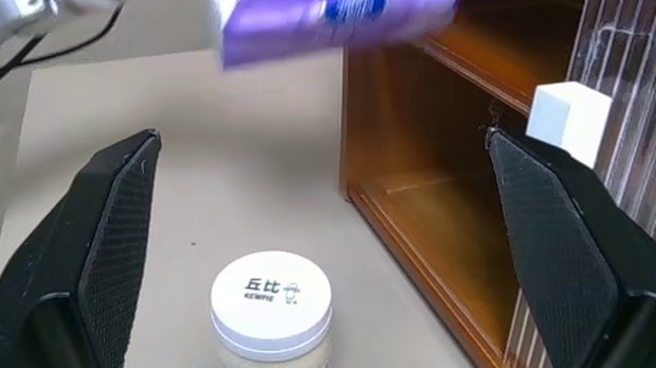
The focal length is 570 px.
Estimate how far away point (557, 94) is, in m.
0.20
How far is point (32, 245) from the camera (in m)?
0.07
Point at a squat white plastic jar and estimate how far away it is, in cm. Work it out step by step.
Position in the image: (272, 295)
Opposite edges: (213, 325), (330, 325)
Span in the image = 330 − 213 = 117 px
Actual span ≈ 4.9 cm
Depth = focal length × actual span ÷ span in the image = 570 × 4.9 ÷ 117 = 23.9 cm
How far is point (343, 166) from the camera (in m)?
0.43
